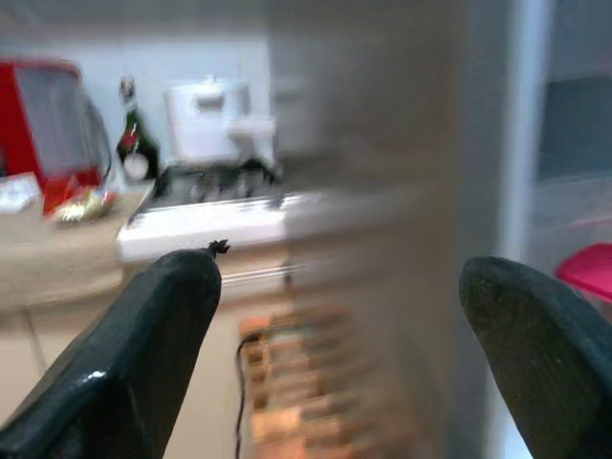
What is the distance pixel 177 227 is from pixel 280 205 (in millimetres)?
160

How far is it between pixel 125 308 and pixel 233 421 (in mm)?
714

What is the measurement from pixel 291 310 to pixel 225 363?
5.74 inches

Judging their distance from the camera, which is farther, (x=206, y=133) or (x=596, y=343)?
(x=206, y=133)

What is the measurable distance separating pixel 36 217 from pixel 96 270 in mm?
243

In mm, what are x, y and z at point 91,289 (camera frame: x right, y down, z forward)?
(-304, 86, 539)

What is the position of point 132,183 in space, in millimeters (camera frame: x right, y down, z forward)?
(-433, -109, 951)

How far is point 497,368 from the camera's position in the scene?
0.09 meters

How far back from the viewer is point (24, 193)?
80.7 cm

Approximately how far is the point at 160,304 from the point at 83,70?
1.11 metres

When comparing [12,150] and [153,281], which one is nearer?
[153,281]

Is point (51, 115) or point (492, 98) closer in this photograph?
point (492, 98)

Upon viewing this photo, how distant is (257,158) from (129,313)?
2.939 ft

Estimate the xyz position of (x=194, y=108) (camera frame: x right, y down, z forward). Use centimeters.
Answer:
(-24.1, -25.0, 81.6)

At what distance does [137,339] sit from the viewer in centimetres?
6.1

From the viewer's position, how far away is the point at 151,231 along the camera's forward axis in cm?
56.3

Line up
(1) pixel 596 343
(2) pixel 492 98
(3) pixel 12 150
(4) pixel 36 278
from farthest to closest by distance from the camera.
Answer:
(3) pixel 12 150 > (4) pixel 36 278 > (2) pixel 492 98 > (1) pixel 596 343

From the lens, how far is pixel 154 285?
0.238 feet

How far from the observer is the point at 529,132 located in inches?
5.61

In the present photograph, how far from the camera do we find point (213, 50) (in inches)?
39.75

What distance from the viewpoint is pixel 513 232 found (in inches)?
6.07

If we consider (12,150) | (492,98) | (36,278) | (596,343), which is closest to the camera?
(596,343)

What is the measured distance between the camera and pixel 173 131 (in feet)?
2.79
